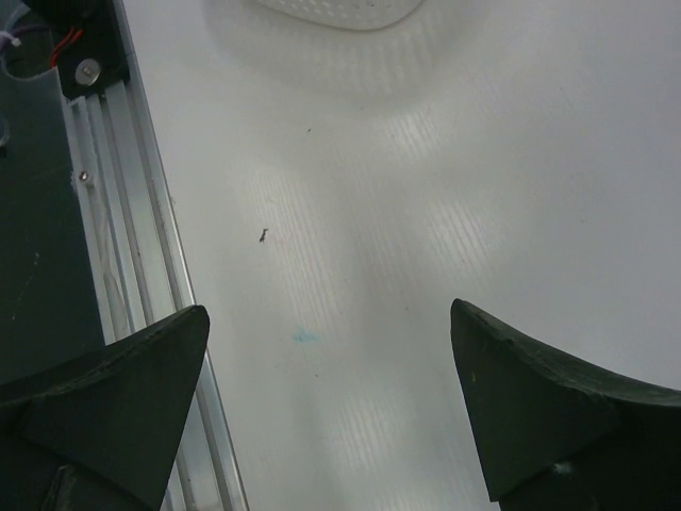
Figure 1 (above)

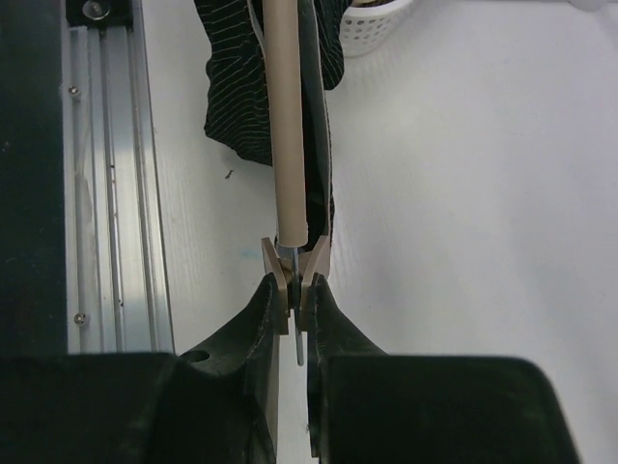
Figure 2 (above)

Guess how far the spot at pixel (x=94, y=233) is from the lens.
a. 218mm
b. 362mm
b
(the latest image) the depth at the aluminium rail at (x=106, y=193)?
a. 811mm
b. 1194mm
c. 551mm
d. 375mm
d
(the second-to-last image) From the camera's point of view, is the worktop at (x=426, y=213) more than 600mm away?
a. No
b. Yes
a
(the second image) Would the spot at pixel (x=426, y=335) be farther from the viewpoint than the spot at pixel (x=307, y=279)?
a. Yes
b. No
a
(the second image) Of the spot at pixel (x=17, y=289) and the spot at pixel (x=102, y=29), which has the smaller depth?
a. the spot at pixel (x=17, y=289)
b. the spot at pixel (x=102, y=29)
a
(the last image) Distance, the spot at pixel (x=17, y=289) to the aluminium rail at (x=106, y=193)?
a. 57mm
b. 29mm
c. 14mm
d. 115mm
d
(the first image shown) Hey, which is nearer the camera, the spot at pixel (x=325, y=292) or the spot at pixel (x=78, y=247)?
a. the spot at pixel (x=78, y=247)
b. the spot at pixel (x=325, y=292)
b
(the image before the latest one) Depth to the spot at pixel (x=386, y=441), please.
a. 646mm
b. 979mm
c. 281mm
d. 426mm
c
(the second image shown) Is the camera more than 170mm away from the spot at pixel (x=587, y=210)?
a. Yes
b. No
a
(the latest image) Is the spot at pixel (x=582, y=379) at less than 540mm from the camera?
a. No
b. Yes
b
